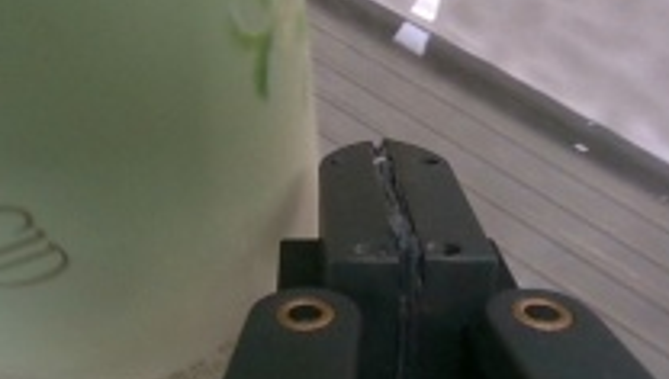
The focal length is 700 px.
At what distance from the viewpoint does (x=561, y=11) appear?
18.0cm

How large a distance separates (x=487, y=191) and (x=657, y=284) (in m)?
0.049

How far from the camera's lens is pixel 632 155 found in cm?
19.7

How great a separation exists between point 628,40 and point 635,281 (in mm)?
62

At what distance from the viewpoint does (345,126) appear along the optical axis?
0.672 ft

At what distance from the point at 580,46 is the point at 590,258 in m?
0.056

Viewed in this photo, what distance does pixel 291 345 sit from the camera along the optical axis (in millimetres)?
67

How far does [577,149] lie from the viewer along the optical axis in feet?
0.653

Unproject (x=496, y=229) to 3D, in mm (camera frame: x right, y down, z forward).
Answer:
(44, 11, 190)

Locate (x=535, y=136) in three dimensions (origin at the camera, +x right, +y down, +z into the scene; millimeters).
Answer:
(57, -15, 201)

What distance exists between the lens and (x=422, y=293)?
0.272 feet

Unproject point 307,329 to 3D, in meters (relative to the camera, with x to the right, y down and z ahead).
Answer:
(-0.003, 0.014, 0.070)

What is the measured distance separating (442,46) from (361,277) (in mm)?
147

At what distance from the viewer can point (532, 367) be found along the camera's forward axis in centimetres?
6.4

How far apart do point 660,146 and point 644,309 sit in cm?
4.6

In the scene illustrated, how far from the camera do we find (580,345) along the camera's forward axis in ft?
0.221

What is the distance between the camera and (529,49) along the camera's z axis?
199 mm
